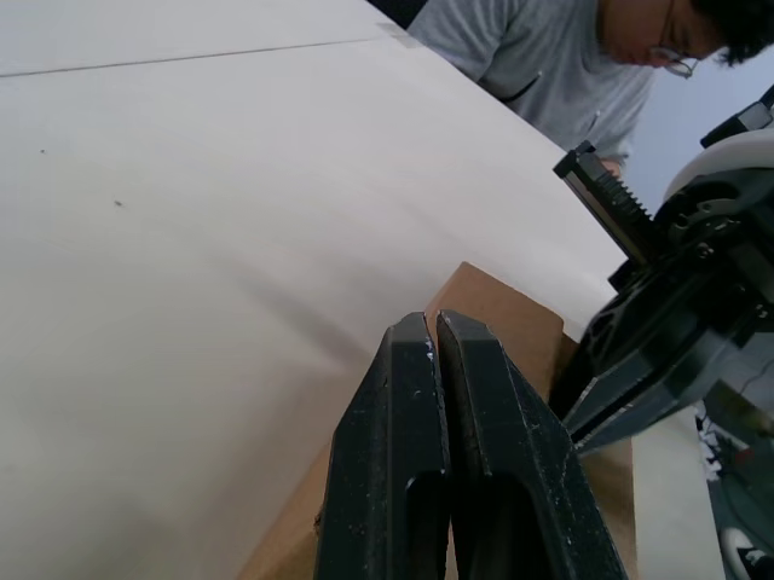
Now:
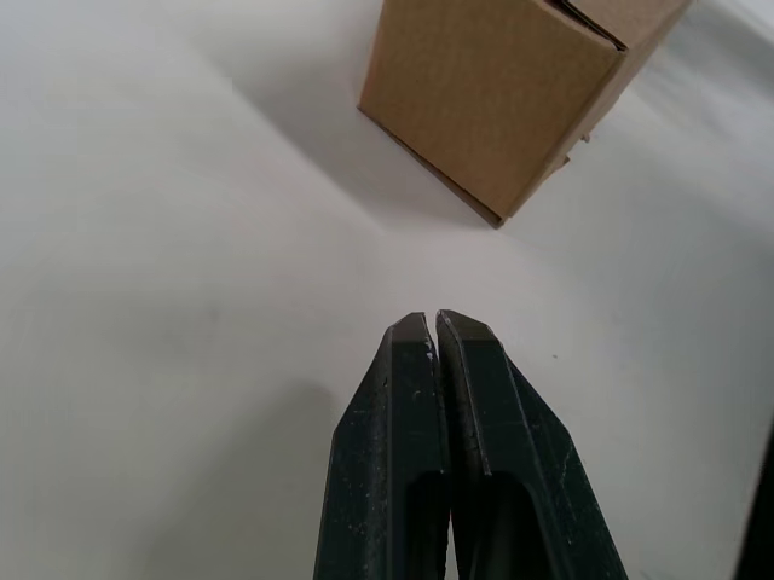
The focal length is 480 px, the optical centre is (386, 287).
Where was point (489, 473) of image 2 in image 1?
on the gripper
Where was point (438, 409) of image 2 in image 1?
on the gripper
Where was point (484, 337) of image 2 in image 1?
on the gripper
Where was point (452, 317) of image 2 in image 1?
on the gripper
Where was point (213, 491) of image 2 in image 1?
out of view
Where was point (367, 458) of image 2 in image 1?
on the gripper
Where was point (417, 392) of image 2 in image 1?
on the gripper
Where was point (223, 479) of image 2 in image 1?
out of view
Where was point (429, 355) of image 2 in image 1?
on the gripper
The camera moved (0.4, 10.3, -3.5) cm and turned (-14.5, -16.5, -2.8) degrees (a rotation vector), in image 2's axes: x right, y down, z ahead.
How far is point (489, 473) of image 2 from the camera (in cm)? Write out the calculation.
Match in image 1: it moves with the camera, so can't triangulate
Depth by eye ≈ 5.8 cm
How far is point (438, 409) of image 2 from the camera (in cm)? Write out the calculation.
Match in image 1: it moves with the camera, so can't triangulate
Depth by eye ≈ 6.5 cm
